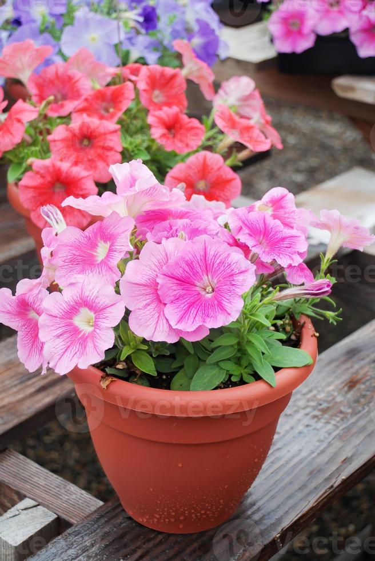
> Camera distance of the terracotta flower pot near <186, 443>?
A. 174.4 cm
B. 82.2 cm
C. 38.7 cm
B
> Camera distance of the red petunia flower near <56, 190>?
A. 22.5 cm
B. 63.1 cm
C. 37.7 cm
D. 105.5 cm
D
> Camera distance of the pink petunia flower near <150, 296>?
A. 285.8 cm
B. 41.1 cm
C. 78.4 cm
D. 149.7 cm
C
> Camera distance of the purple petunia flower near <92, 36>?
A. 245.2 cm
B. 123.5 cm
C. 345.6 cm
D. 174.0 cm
B
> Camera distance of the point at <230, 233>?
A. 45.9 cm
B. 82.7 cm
B
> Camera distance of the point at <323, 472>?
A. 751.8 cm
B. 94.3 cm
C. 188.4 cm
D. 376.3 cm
B
